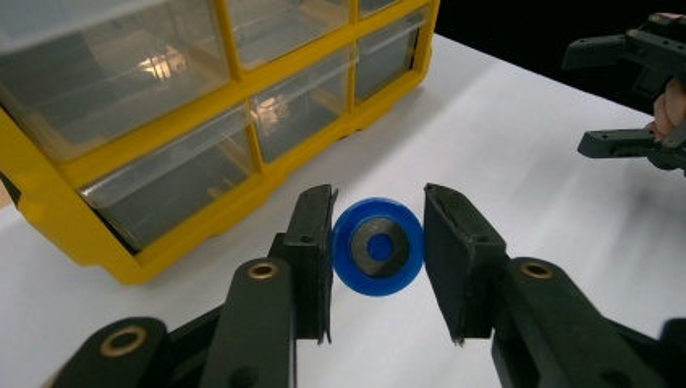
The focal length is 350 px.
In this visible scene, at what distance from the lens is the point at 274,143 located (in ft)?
1.015

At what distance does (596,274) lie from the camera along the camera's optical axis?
0.285 metres

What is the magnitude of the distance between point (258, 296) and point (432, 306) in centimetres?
22.8

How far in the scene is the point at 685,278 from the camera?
0.935 feet

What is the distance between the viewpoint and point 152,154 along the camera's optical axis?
0.717ft

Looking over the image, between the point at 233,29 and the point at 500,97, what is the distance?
346 mm

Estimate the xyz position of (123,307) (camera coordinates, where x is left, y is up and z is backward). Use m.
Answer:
(0.159, -0.084, -0.254)

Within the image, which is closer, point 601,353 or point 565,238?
point 601,353

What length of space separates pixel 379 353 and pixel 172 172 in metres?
0.192

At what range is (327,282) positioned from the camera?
0.277 ft

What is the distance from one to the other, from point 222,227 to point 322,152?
0.424ft

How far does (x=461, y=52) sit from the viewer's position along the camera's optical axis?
20.03 inches

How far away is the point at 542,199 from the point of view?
1.096 ft

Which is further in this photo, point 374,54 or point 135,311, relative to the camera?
point 374,54

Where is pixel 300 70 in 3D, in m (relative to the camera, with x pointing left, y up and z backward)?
(0.032, 0.097, -0.277)

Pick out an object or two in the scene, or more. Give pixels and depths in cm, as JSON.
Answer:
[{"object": "blue disc", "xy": [377, 246], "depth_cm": 9.7}]

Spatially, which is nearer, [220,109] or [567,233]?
[220,109]

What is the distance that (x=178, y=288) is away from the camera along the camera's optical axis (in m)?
0.265
